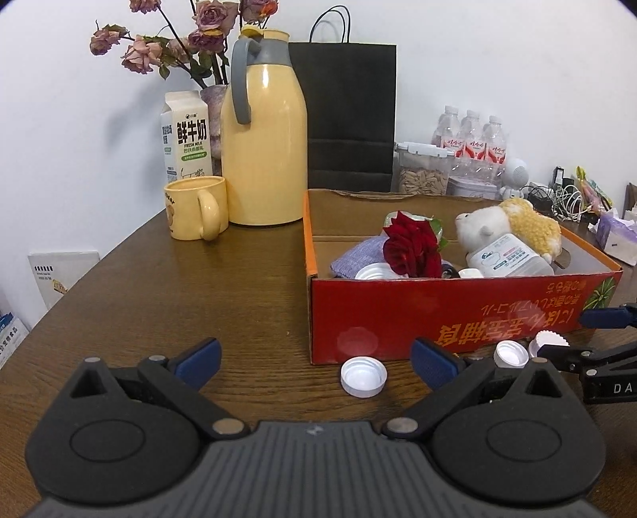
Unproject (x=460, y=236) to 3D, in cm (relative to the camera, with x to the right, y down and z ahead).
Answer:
(16.4, -3.5, 31.3)

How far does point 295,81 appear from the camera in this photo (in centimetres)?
38.9

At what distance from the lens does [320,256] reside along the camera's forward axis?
0.35m

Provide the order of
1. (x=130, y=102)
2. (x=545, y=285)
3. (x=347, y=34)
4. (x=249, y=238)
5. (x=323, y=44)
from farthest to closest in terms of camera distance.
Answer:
(x=130, y=102) > (x=347, y=34) > (x=323, y=44) > (x=249, y=238) > (x=545, y=285)

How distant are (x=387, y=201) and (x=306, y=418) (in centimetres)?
29.1

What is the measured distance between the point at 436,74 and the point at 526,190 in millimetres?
381

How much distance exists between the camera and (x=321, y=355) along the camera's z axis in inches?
7.52

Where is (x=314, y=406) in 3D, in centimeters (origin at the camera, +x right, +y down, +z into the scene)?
(-0.2, 8.5, 16.8)

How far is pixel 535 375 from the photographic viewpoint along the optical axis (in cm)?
7.4

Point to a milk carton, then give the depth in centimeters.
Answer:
[186, 138], 44.6 centimeters

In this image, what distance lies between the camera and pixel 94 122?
1.825 ft

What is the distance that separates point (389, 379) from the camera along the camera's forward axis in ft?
0.61

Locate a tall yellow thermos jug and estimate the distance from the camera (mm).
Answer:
[265,140], 387 mm

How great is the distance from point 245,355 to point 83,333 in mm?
165

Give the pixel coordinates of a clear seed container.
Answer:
(422, 171)

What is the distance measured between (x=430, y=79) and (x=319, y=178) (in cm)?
36.7

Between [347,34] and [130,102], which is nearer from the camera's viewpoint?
[347,34]

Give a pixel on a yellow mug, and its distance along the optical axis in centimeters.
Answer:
(197, 207), 37.1 centimeters

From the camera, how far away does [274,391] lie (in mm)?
178

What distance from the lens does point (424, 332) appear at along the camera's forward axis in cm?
18.5

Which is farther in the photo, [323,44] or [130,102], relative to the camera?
[130,102]

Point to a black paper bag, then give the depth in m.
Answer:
(346, 116), 0.500 m
